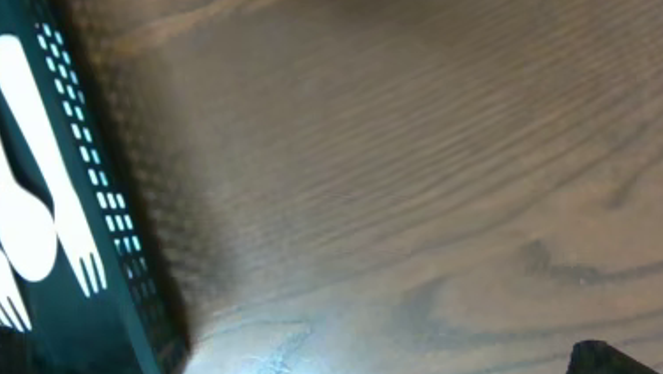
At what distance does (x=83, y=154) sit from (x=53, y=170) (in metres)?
0.07

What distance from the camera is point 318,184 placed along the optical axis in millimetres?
326

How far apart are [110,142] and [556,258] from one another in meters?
0.26

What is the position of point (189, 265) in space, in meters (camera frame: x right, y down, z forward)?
(-0.082, 0.045, 0.326)

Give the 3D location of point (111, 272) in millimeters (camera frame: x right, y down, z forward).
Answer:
(-95, 37, 242)

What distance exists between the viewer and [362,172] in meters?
0.33

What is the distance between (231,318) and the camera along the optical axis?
32.5cm

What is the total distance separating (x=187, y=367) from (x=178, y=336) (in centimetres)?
1.9

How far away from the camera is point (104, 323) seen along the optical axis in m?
0.32

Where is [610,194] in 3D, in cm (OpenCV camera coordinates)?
(15.2, 0.4, 32.3)

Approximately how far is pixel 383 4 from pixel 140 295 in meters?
0.21

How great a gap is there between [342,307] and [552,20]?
0.654 ft

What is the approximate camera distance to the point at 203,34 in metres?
0.33

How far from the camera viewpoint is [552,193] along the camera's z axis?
1.061 feet

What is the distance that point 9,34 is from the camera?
32.4 cm

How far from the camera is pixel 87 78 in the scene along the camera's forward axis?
1.077 ft

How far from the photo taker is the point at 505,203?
12.75 inches

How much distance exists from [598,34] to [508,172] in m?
0.09
